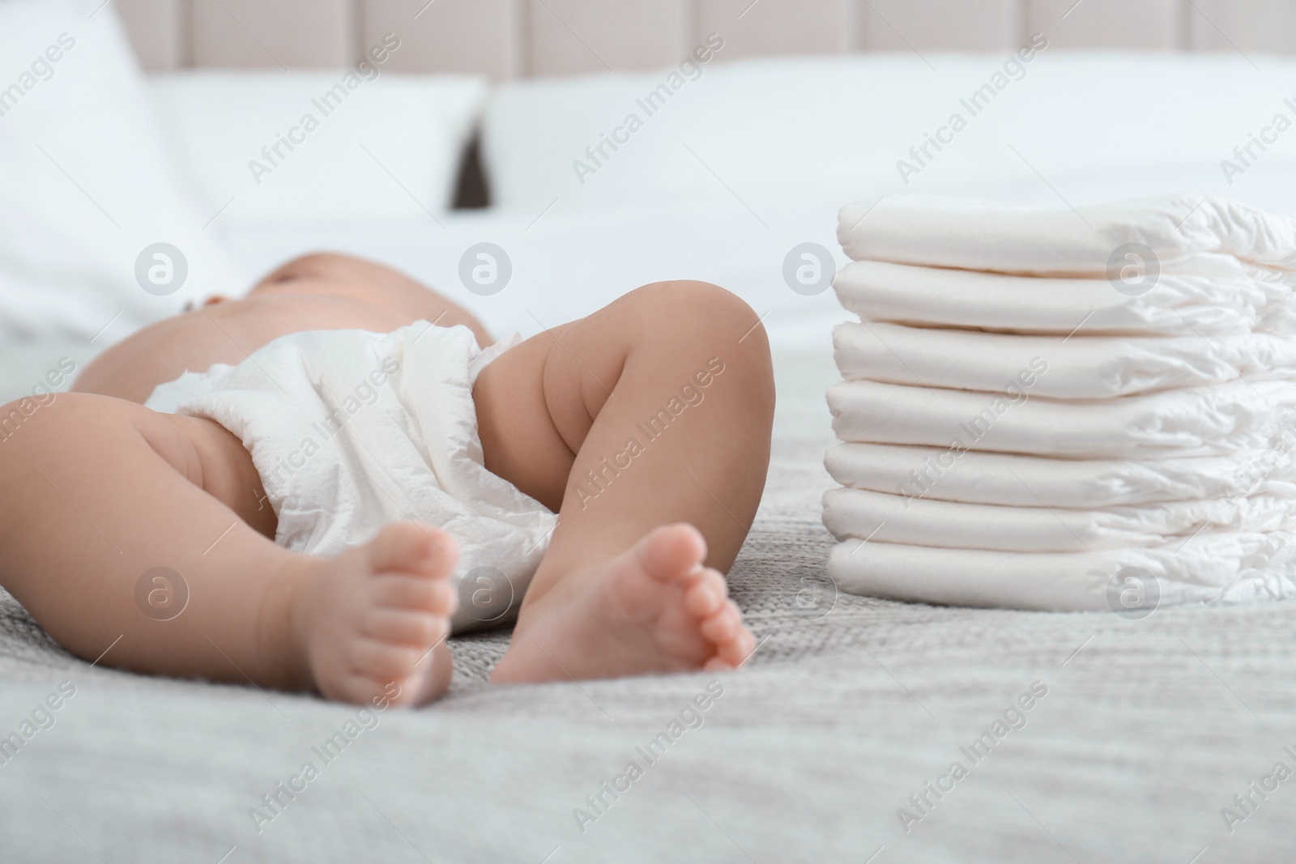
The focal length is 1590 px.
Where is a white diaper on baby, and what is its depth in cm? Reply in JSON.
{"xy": [375, 449], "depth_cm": 63.3}
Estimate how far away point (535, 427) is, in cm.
64.8
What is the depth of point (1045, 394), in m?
0.551
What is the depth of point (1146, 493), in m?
0.548
